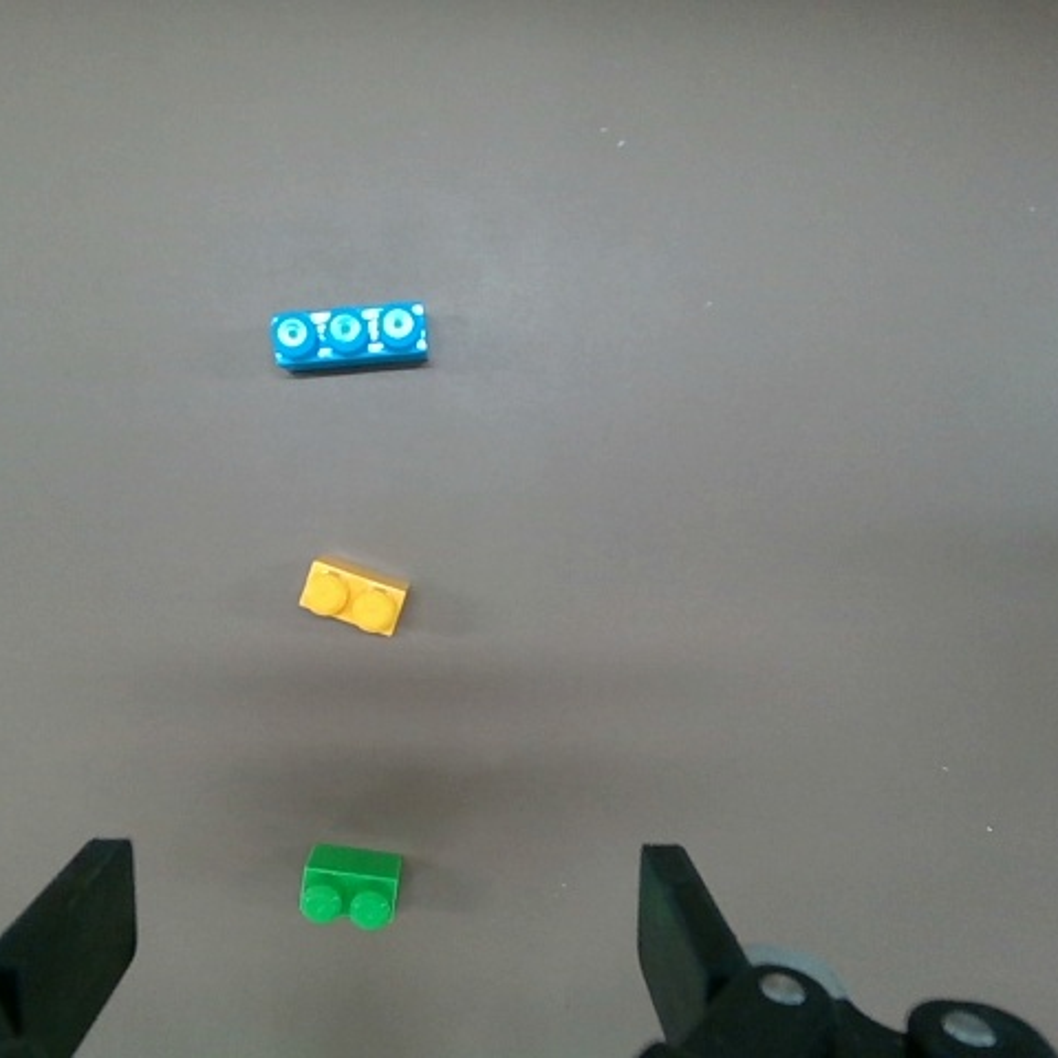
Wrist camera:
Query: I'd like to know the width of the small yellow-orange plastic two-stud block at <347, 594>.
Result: 3.9 centimeters.
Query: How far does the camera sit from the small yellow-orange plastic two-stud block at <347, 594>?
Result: 53.5 centimeters.
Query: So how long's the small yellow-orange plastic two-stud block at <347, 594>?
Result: 6.2 centimeters.
